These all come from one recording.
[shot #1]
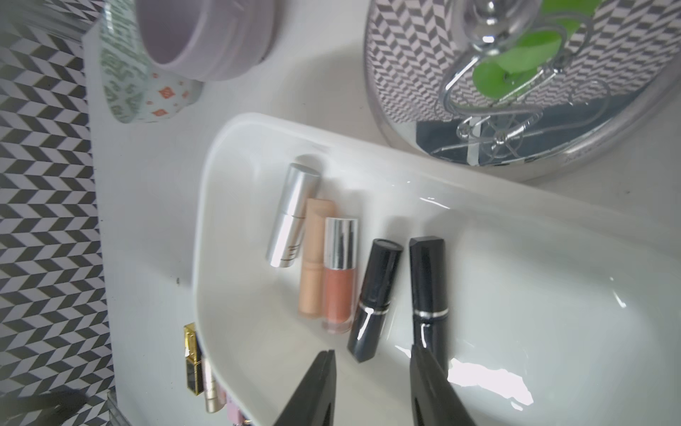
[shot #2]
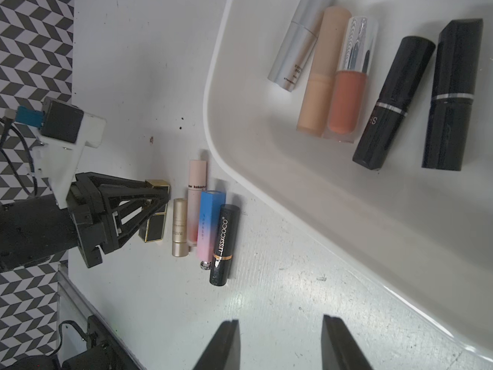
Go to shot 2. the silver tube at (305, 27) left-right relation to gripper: right
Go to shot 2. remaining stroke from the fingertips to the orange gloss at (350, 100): 11.5 cm
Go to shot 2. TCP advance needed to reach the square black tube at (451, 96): 8.0 cm
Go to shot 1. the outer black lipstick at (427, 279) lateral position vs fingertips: right: 3.1 cm
